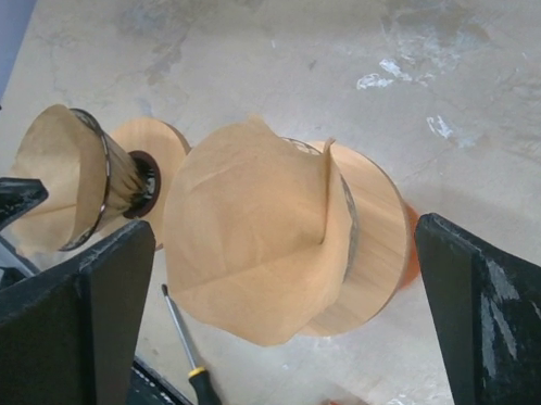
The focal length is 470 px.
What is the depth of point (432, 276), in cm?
13.3
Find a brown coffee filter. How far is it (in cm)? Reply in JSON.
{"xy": [258, 219], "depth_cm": 22.0}
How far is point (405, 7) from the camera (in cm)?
42.4
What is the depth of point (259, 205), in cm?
22.1
